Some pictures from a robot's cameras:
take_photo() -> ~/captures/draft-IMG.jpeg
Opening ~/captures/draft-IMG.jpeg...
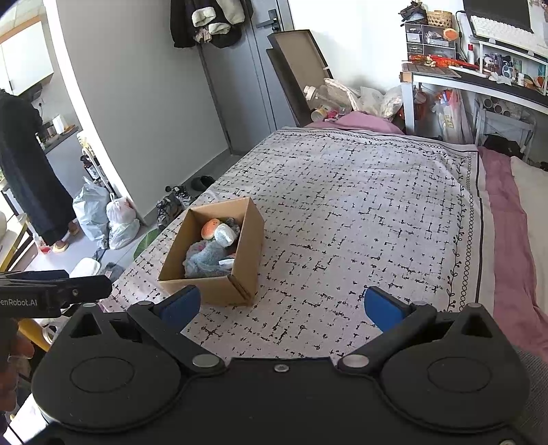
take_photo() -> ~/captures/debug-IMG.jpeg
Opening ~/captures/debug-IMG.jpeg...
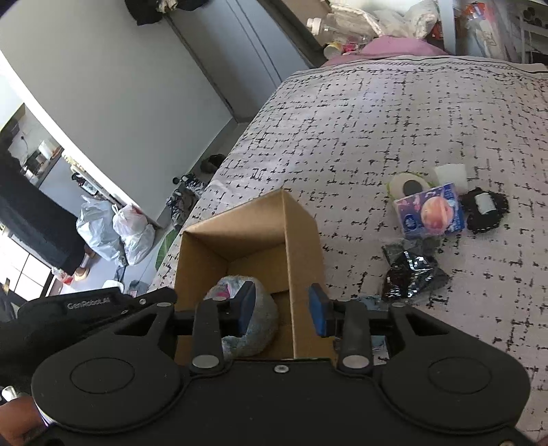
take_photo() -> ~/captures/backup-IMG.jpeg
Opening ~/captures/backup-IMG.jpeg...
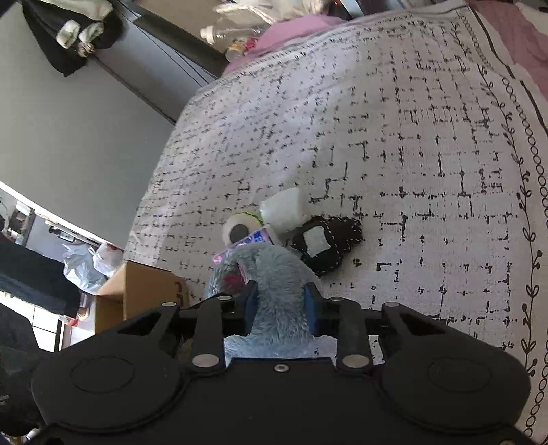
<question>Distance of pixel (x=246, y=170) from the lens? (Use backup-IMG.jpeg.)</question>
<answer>36.0 centimetres</answer>
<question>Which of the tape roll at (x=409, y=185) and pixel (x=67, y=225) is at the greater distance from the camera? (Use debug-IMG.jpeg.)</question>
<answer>pixel (x=67, y=225)</answer>
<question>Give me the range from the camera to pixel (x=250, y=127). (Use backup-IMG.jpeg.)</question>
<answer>41.3 centimetres</answer>
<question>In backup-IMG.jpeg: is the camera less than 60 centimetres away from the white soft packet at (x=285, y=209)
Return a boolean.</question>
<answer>true</answer>
